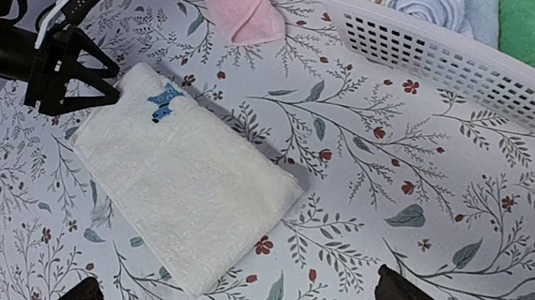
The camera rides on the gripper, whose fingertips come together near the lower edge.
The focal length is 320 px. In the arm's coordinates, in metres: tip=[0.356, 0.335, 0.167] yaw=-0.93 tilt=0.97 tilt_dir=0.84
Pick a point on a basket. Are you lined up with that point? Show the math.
Basket: pixel (461, 65)
Where the gripper would land, going straight down: (296, 292)
Error right in the picture: about 0.153 m
Error up in the picture: about 0.139 m
Picture right, in the arm's axes = (cos(yaw), sin(yaw)) = (cos(-0.93), sin(-0.93)) = (0.598, -0.802)
Picture up, in the arm's axes = (-sin(yaw), cos(yaw)) = (0.802, 0.598)
Move = error right * picture right + error up * picture up = 0.153 * (0.598, -0.802) + 0.139 * (0.802, 0.598) = (0.203, -0.040) m
Goal = tip + move = (0.356, 0.335) + (0.203, -0.040) = (0.559, 0.295) m
Length of the move = sqrt(0.203^2 + (-0.040)^2) = 0.207 m
Lined up (within 0.02 m)? 0.207 >= 0.02, so no
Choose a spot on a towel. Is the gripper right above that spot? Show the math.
Towel: pixel (200, 193)
Where the gripper would land, going straight down: (296, 292)
Error right in the picture: about -0.075 m
Error up in the picture: about 0.086 m
Picture right, in the arm's axes = (cos(yaw), sin(yaw)) = (cos(-0.93), sin(-0.93)) = (0.598, -0.802)
Picture up, in the arm's axes = (-sin(yaw), cos(yaw)) = (0.802, 0.598)
Move = error right * picture right + error up * picture up = -0.075 * (0.598, -0.802) + 0.086 * (0.802, 0.598) = (0.024, 0.112) m
Goal = tip + move = (0.356, 0.335) + (0.024, 0.112) = (0.380, 0.447) m
Length of the move = sqrt(0.024^2 + 0.112^2) = 0.115 m
Lined up (within 0.02 m)? 0.115 >= 0.02, so no
